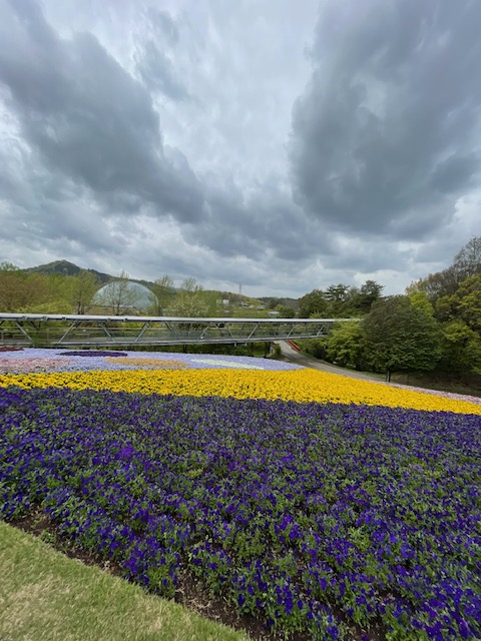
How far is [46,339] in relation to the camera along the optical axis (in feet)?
58.5

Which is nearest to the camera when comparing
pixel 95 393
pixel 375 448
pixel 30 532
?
pixel 30 532

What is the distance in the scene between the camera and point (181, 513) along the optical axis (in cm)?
270

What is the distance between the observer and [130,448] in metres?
3.69

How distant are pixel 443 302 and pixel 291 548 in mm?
32404

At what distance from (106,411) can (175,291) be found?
3806 cm

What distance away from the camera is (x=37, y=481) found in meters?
2.96

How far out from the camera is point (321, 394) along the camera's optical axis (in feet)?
26.0

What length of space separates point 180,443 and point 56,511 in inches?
68.5

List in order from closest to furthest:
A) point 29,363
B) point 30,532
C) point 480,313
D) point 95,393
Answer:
point 30,532, point 95,393, point 29,363, point 480,313

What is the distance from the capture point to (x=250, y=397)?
711 centimetres

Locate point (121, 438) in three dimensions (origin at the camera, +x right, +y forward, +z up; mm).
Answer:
(-1780, 4016, -1765)

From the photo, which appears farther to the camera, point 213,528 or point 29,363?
point 29,363

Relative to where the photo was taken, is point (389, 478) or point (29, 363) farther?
point (29, 363)

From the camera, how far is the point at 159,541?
242cm

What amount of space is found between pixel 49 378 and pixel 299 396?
673 cm

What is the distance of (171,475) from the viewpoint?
321 centimetres

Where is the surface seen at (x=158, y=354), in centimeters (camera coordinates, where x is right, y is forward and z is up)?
(-476, 1560, -196)

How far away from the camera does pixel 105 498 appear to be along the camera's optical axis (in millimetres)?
2727

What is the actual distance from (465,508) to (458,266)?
39.0 m

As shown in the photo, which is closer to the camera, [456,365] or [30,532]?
[30,532]

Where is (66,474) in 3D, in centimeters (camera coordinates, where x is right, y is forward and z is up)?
(-203, 312, -179)

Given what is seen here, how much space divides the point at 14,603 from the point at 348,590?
233 centimetres
